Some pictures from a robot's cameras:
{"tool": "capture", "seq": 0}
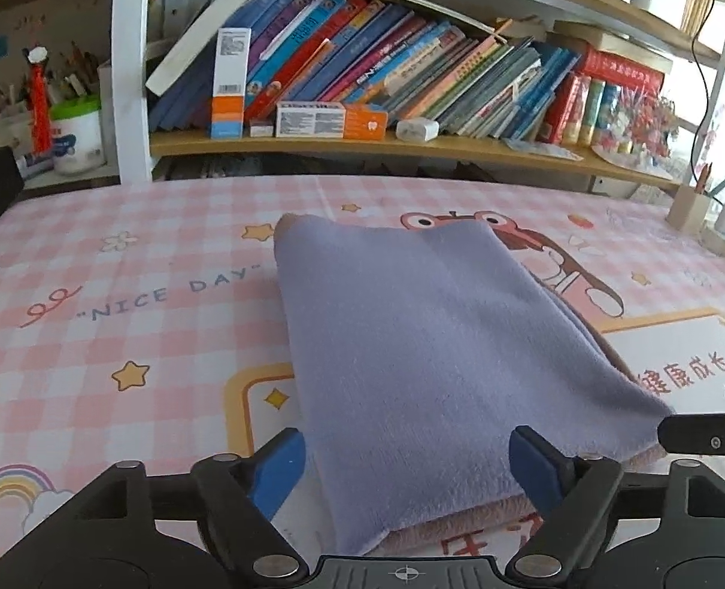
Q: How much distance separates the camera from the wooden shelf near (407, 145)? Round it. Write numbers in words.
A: twenty-three inches
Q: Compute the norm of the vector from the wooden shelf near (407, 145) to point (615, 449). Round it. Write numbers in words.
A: nineteen inches
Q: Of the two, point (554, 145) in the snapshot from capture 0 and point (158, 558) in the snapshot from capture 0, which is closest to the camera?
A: point (158, 558) in the snapshot from capture 0
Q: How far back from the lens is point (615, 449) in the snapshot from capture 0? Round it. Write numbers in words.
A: seven inches
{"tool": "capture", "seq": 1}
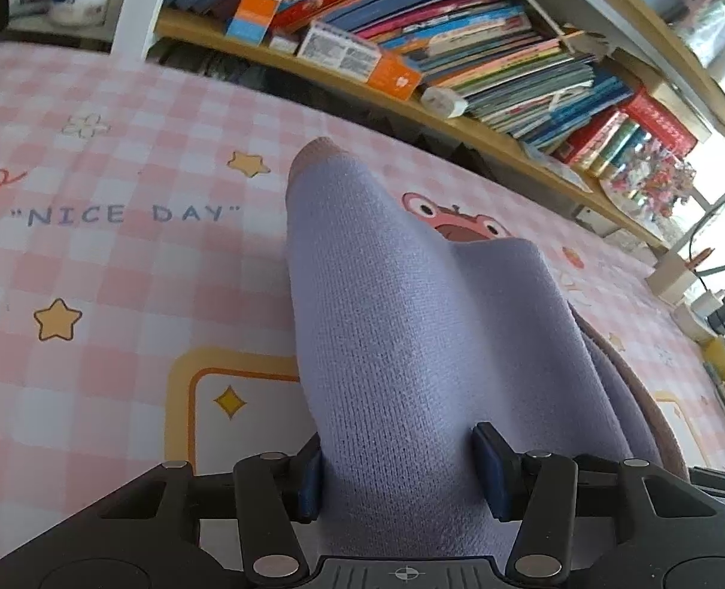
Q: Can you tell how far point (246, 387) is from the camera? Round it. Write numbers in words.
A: eight inches
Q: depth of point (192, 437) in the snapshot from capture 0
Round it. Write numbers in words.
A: nine inches
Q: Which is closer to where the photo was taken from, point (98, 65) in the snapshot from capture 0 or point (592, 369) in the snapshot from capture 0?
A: point (592, 369) in the snapshot from capture 0
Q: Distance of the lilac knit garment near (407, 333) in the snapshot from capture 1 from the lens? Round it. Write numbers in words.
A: five inches
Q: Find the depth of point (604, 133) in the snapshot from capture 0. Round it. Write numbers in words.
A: twenty-six inches
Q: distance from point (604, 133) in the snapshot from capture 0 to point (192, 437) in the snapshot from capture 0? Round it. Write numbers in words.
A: thirty inches
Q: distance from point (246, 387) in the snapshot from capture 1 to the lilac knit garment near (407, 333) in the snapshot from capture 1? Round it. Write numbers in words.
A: four inches
